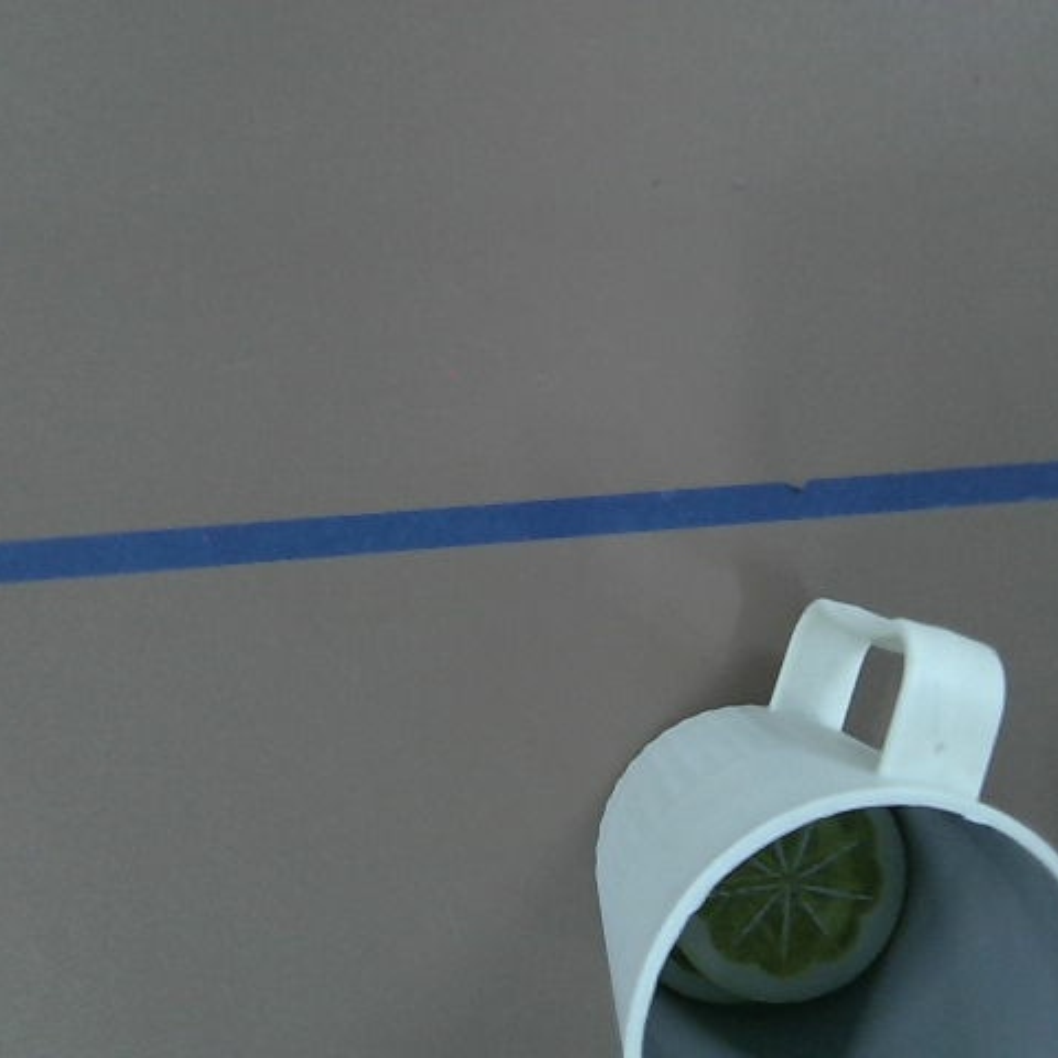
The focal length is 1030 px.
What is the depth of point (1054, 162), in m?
0.252
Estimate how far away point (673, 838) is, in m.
0.180
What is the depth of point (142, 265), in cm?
23.7
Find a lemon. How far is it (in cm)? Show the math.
Pixel: (790, 904)
Opposite edges: (664, 986), (907, 865)
Size in pixels = sqrt((907 - 664)^2 + (986 - 865)^2) = 271 px
Physical size ≈ 5.9 cm
Distance = focal length * physical size / size in pixels = 1030 * 5.9 / 271 = 22.4 cm
